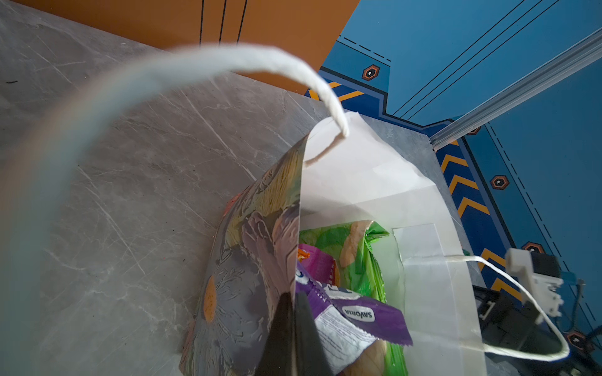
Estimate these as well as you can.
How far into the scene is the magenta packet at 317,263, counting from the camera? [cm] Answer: 26.9 centimetres
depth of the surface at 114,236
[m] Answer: 0.290 metres
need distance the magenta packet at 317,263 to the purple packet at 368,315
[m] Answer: 0.113 metres
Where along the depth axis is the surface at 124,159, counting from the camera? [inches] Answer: 13.0 inches
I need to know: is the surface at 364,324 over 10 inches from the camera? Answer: No
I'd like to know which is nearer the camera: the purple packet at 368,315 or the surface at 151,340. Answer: The purple packet at 368,315
